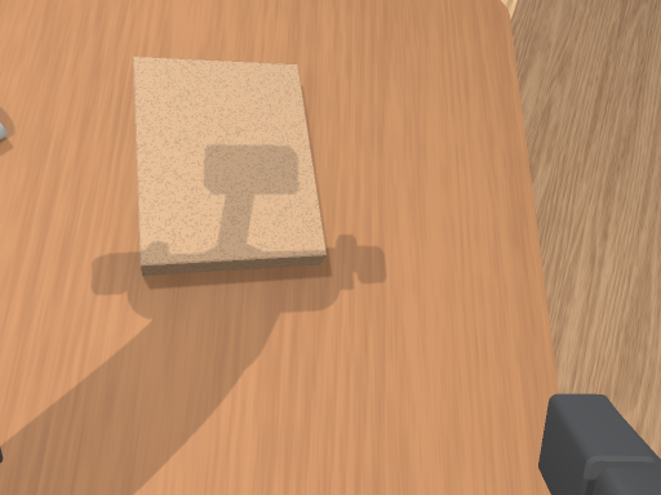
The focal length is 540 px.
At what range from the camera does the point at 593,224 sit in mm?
1295

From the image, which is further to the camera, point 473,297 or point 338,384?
point 473,297

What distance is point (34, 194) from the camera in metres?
0.33

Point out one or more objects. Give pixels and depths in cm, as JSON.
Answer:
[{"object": "box", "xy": [223, 168], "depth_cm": 34.3}]

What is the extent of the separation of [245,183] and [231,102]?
0.199 feet

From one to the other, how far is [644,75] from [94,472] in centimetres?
172.7

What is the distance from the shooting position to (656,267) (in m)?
1.30

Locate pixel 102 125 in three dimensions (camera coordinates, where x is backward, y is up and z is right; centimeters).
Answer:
(-35.4, 8.0, -15.0)

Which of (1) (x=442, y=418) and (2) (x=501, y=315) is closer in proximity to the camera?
(1) (x=442, y=418)

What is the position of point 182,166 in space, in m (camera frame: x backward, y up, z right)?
(-0.336, 0.050, -0.092)

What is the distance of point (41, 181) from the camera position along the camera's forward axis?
331 mm

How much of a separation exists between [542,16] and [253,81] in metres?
1.42

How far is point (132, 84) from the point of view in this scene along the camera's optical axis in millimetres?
370

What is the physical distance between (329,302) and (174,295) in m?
0.10

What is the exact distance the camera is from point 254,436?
12.29 inches

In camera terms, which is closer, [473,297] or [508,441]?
[508,441]

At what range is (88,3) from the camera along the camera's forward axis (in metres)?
0.38

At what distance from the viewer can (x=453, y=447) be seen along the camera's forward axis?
1.116 ft
